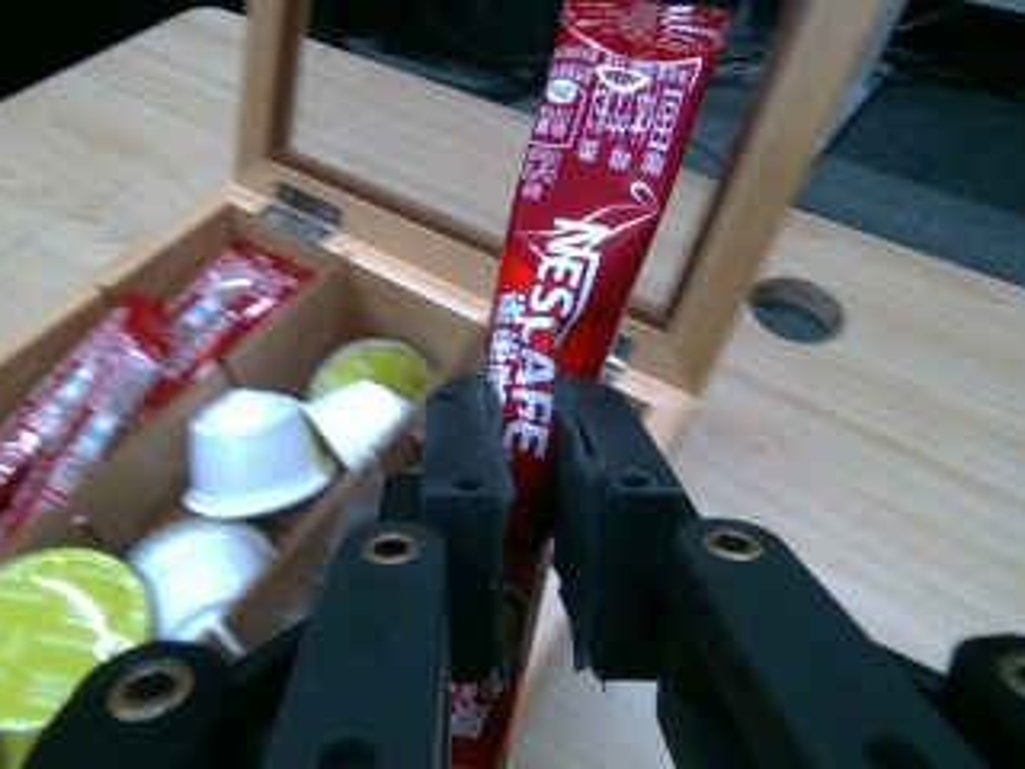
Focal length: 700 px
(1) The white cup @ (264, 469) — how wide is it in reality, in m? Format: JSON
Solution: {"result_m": 0.045}
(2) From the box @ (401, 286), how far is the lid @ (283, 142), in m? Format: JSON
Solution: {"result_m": 0.094}
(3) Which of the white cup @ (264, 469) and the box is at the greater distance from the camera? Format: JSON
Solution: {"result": "box"}
